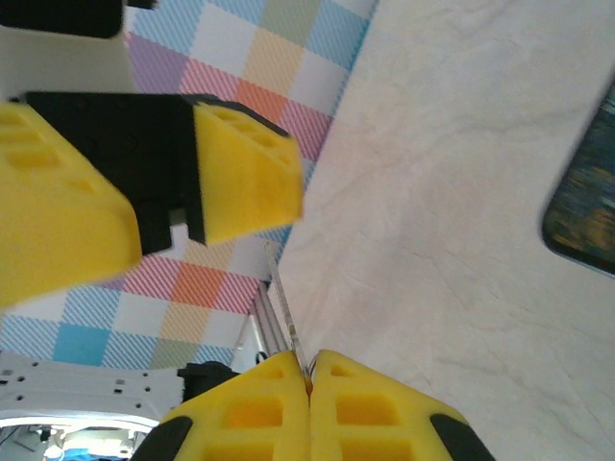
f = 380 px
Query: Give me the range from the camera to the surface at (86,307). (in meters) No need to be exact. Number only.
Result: 0.69
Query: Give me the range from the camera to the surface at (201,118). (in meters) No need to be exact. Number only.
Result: 0.15
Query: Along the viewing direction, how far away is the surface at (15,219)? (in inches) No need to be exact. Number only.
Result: 3
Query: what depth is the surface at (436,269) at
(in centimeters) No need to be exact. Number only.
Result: 32
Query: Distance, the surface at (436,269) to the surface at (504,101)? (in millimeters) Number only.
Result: 146
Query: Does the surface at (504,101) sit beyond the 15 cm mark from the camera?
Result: Yes
